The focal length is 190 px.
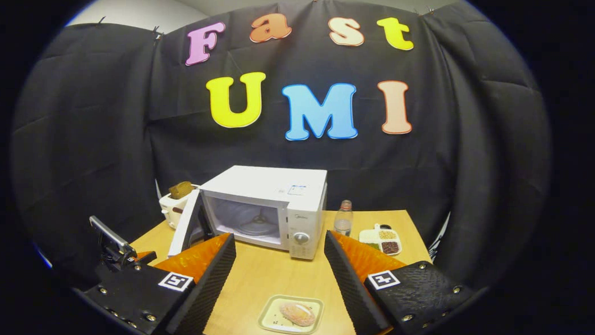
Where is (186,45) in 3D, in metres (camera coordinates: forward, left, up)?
(0.694, 0.637, 0.827)

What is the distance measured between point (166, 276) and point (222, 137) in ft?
3.057

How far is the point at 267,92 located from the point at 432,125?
88.1 centimetres

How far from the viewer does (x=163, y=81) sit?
2.409ft

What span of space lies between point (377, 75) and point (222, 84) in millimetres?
792

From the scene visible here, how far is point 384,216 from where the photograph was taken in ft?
2.379

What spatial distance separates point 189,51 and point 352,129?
1.046 metres

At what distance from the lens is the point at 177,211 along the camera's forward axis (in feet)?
1.922

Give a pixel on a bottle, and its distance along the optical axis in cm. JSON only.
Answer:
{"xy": [344, 218], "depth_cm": 51.8}

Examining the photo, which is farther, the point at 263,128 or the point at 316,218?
the point at 263,128

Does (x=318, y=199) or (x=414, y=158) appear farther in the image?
(x=414, y=158)

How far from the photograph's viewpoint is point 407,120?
2.528ft

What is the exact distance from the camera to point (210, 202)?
57.0 cm

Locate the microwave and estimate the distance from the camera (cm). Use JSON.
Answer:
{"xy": [278, 196], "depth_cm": 51.2}

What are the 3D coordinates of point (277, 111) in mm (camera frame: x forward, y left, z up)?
(835, 90, 308)

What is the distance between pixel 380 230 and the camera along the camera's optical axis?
0.614 m

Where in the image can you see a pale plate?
(290, 315)

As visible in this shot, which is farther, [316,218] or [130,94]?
[130,94]

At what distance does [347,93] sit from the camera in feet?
2.556

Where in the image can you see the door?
(186, 227)

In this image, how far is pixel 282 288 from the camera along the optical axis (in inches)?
16.19
